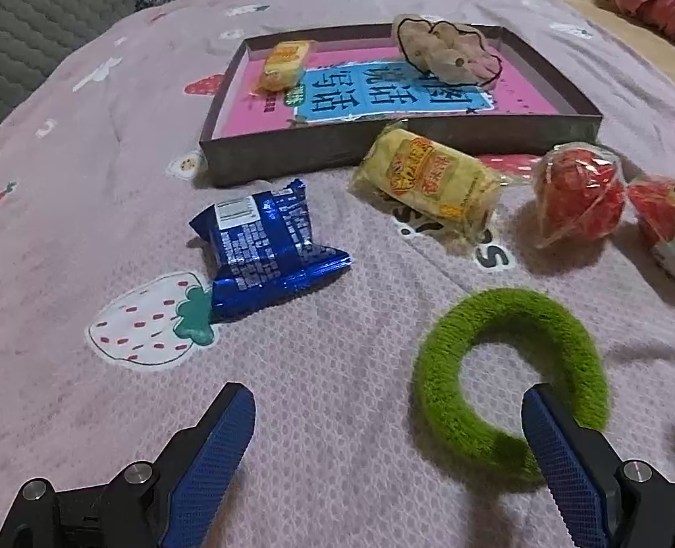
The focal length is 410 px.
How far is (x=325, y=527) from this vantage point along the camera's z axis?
0.398 ft

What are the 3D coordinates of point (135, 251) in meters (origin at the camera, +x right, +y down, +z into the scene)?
(-0.125, -0.014, 0.229)

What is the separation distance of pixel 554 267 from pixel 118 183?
308mm

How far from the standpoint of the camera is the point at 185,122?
1.115 ft

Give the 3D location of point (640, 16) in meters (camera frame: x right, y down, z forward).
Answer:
(0.676, -0.618, 0.605)

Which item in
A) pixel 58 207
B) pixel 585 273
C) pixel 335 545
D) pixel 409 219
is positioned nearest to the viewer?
pixel 335 545

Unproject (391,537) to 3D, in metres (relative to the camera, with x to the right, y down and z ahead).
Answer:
(0.015, 0.088, 0.115)

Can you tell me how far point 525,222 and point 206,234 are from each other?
0.180 meters

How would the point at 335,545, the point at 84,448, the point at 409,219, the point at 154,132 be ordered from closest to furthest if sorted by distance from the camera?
1. the point at 335,545
2. the point at 84,448
3. the point at 409,219
4. the point at 154,132

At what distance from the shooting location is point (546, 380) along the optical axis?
0.473 feet

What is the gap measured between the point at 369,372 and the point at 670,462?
0.136 meters

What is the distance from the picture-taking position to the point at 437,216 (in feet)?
0.689

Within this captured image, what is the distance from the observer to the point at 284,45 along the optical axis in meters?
0.373

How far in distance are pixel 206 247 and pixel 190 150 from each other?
127mm

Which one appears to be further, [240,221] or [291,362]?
[240,221]

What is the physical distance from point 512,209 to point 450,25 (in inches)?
9.03

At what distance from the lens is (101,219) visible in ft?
0.833

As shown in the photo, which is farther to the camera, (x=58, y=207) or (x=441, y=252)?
(x=58, y=207)

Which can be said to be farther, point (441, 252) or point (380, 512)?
point (441, 252)

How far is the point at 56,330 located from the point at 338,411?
16.8 cm

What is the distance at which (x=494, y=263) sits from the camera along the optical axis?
197 millimetres

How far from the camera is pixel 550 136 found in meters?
0.263

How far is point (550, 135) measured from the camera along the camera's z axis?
0.263 metres
